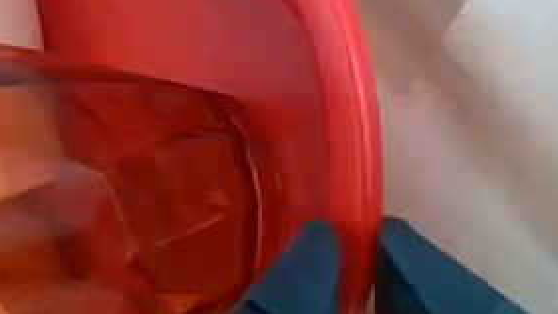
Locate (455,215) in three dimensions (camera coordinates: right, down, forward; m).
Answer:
(0.034, 0.011, 0.122)

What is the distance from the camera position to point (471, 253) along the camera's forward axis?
0.120 metres

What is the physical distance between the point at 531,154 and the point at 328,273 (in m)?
0.049

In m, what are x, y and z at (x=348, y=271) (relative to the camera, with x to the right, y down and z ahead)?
(0.011, 0.018, 0.103)

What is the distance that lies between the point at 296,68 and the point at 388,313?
6.3 cm

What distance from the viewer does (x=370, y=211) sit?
101 millimetres

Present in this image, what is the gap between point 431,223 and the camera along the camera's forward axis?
0.414 feet

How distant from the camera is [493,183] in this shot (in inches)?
4.58

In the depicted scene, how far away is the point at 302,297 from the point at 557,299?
2.15 inches

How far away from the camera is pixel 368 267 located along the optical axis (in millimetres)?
101

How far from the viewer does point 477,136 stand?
0.119 metres

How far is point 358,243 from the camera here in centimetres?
10.2

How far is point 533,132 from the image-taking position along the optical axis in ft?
0.364

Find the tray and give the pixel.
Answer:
(322, 54)
